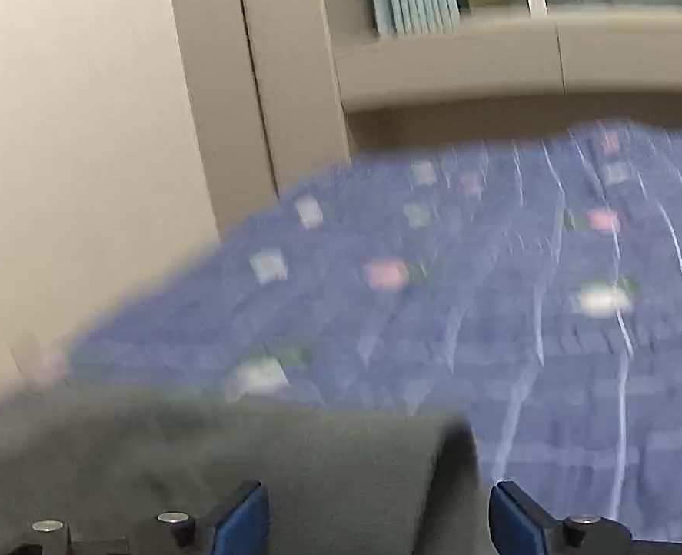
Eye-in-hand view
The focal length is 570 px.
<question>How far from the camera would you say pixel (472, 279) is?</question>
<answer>53.0 cm</answer>
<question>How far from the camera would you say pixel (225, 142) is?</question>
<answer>188.9 cm</answer>
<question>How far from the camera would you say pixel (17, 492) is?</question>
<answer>19.2 cm</answer>
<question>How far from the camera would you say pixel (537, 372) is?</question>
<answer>36.4 cm</answer>
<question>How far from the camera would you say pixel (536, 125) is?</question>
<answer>171.8 cm</answer>
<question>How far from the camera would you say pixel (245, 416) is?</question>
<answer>19.4 cm</answer>
